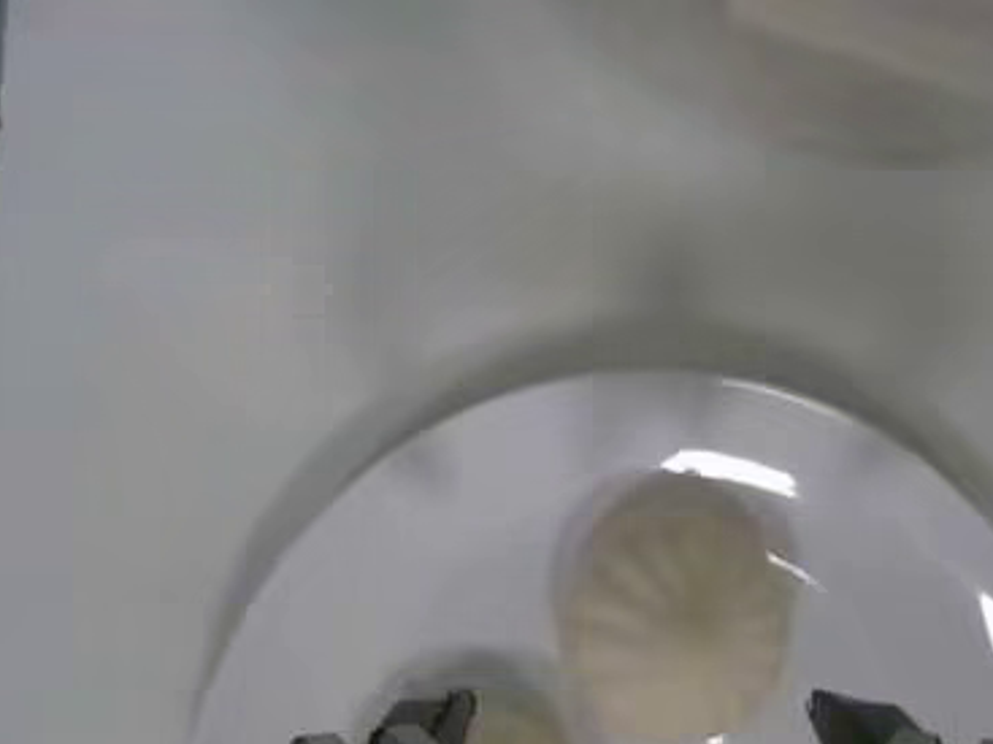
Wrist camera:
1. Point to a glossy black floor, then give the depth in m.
I can't find the glossy black floor in this picture.
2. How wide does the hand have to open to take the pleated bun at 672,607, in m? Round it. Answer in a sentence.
For the pleated bun at 672,607, the width is 0.08 m.
